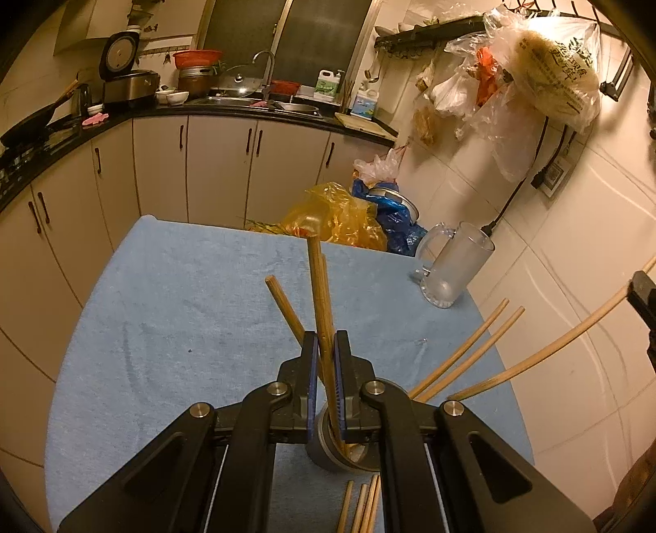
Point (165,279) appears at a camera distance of 0.316 metres.
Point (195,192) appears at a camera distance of 1.254 metres.
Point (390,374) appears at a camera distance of 0.315 metres.
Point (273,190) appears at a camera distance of 1.321 metres.
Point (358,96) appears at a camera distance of 1.317 metres.
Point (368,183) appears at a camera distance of 1.065 metres.
